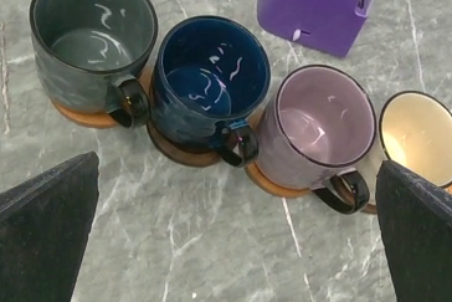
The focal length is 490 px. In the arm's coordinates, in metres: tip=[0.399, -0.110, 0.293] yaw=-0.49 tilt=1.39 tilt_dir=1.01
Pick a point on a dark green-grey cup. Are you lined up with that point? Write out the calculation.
Dark green-grey cup: pixel (92, 20)
Spot straight below the gripper: (131, 290)
Offset right in the image ≈ -0.065 m
Offset up in the image ≈ 0.205 m
Image right, in the arm's axes = (cos(yaw), sin(yaw)) = (cos(-0.49), sin(-0.49)) = (0.882, -0.471)
Image up, in the arm's axes = (-sin(yaw), cos(yaw)) = (0.471, 0.882)
Move = offset right * image right + offset up * image up = -0.065 * (0.882, -0.471) + 0.205 * (0.471, 0.882) = (0.039, 0.211) m
Goal = tip + move = (0.399, -0.110) + (0.039, 0.211) = (0.438, 0.101) m
Distance to move = sqrt(0.039^2 + 0.211^2) = 0.215 m
Lined up (within 0.02 m)? 0.215 >= 0.02, so no
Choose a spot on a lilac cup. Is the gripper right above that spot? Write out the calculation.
Lilac cup: pixel (316, 129)
Spot straight below the gripper: (131, 290)
Offset right in the image ≈ 0.148 m
Offset up in the image ≈ 0.148 m
Image right, in the arm's axes = (cos(yaw), sin(yaw)) = (cos(-0.49), sin(-0.49)) = (0.882, -0.471)
Image up, in the arm's axes = (-sin(yaw), cos(yaw)) = (0.471, 0.882)
Move = offset right * image right + offset up * image up = 0.148 * (0.882, -0.471) + 0.148 * (0.471, 0.882) = (0.200, 0.061) m
Goal = tip + move = (0.399, -0.110) + (0.200, 0.061) = (0.599, -0.049) m
Distance to move = sqrt(0.200^2 + 0.061^2) = 0.209 m
Lined up (within 0.02 m)? 0.209 >= 0.02, so no
